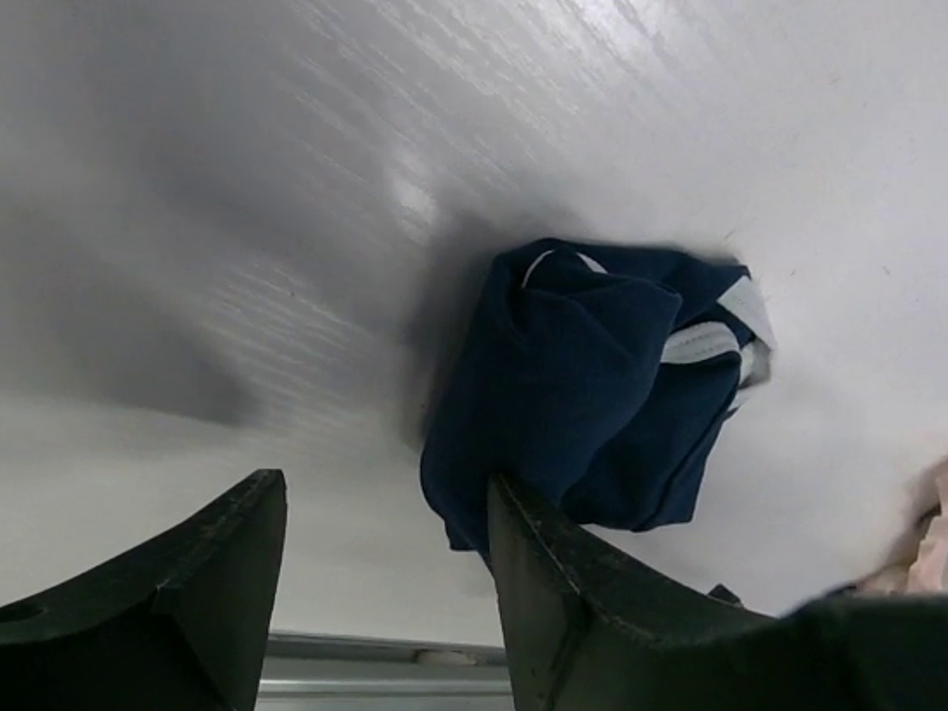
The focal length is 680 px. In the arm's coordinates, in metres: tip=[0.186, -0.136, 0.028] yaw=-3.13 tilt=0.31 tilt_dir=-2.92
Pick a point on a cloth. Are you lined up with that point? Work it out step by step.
Cloth: pixel (608, 364)
Where the gripper would land: (357, 408)
Gap right in the image ≈ 0.047 m
Gap up in the image ≈ 0.025 m
Image right, in the arm's axes = (cos(yaw), sin(yaw)) = (cos(-3.13), sin(-3.13)) = (-1.000, -0.012)
Image up, in the arm's axes = (-sin(yaw), cos(yaw)) = (0.012, -1.000)
Move = gap right × image right + gap up × image up = 0.047 × (-1.000, -0.012) + 0.025 × (0.012, -1.000) = (-0.047, -0.026) m
Target = tip + move = (0.186, -0.136) + (-0.047, -0.026) = (0.139, -0.162) m
Length of the move = √((-0.047)² + (-0.026)²) = 0.054 m
Lined up (within 0.02 m)? 0.054 ≥ 0.02, so no
